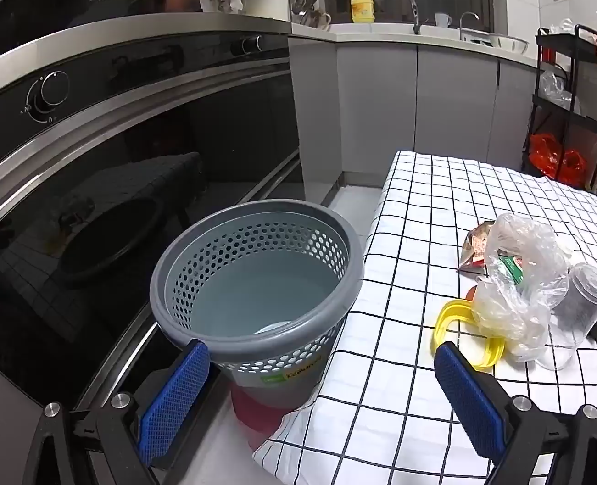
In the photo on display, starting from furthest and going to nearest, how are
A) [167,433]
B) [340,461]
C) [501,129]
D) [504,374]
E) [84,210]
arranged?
[501,129]
[84,210]
[504,374]
[340,461]
[167,433]

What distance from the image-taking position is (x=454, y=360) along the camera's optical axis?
0.085 m

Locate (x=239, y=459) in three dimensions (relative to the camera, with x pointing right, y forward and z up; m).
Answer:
(-0.144, 0.479, -0.474)

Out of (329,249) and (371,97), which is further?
(371,97)

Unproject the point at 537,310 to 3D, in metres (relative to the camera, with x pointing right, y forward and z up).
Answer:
(0.196, 0.165, -0.053)

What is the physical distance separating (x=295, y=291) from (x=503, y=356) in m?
0.353

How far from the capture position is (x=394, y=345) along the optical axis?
0.228 meters

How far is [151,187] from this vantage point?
0.376 m

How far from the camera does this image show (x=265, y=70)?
586 mm

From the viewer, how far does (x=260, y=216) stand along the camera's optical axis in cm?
43.3

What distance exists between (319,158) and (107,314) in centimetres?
89.7

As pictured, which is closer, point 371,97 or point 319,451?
point 319,451

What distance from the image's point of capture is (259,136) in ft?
2.041

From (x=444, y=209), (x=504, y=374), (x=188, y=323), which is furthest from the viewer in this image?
(x=444, y=209)

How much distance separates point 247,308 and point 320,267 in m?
0.165

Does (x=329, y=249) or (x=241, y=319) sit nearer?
(x=329, y=249)

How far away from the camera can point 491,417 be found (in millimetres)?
53

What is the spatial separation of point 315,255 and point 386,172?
3.292ft

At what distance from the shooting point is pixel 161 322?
257mm

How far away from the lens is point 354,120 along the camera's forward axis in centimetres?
118.4

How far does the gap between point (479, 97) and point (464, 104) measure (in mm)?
81

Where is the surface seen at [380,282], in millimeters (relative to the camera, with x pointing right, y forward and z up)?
(88, 293, -43)

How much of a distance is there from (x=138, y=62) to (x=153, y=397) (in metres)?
0.408
